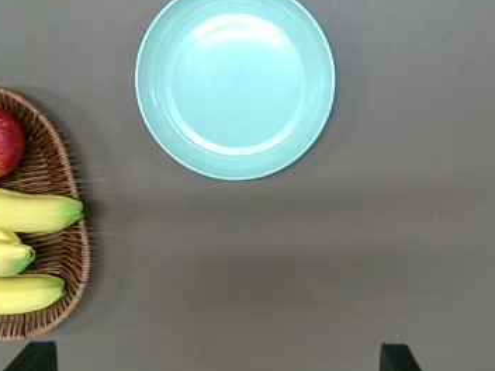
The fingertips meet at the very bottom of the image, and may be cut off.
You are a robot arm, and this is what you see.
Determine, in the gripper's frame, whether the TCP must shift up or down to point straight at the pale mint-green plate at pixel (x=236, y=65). up
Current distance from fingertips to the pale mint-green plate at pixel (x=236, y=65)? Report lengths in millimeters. 416 mm
